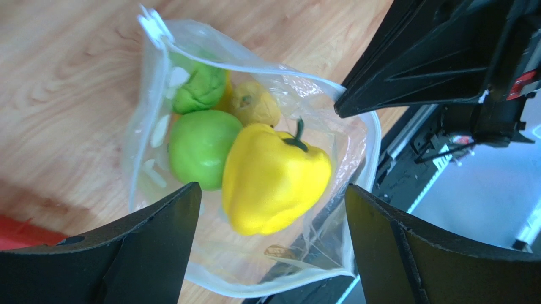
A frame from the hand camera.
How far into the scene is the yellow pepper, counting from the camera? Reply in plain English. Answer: About 0.181 m.
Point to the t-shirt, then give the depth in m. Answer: I can't see the t-shirt here.
